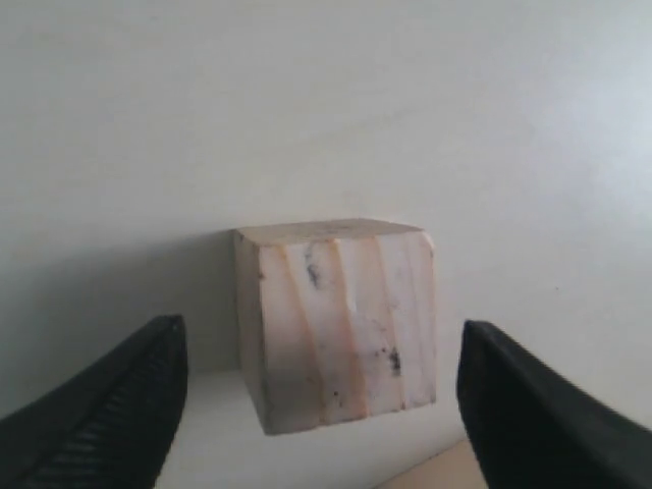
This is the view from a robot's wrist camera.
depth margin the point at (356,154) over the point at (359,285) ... 2.3 inches
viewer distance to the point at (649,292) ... 9.2 inches
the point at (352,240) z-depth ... 4.9 inches
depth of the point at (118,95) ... 6.2 inches
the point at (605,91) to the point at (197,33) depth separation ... 2.1 inches
